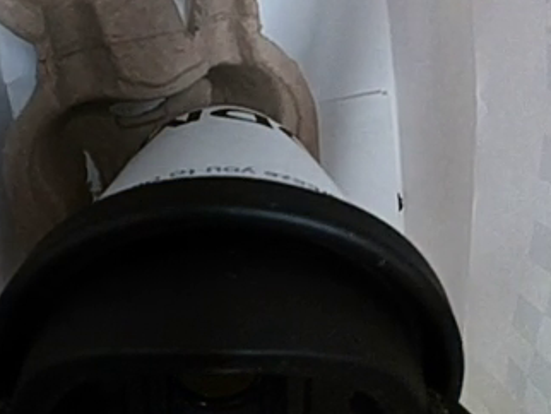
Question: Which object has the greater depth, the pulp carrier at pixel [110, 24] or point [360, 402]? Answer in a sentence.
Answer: It would be the pulp carrier at pixel [110, 24].

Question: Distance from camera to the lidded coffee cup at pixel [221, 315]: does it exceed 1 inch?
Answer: Yes

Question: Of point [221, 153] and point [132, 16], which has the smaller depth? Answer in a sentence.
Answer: The nearer one is point [221, 153].

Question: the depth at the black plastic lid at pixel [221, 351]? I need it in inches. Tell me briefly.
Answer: 2.9 inches, roughly.

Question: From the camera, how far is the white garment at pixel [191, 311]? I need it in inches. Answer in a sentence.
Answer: I don't see the white garment anywhere in the frame.

